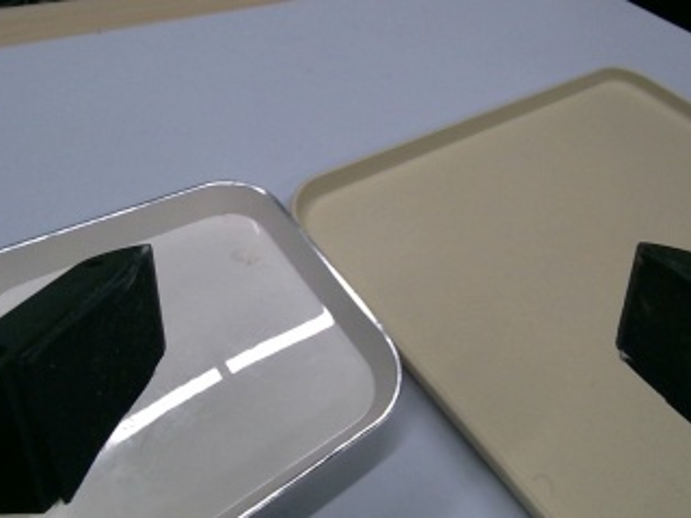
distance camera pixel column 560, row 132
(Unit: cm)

roughly 35.6 cm

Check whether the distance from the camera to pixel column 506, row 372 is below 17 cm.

nope

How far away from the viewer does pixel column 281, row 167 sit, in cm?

roughly 29.0 cm

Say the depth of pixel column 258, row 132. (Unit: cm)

roughly 30.7 cm

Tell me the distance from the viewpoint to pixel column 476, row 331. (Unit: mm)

roughly 229 mm

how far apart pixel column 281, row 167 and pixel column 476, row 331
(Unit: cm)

roughly 15.1 cm

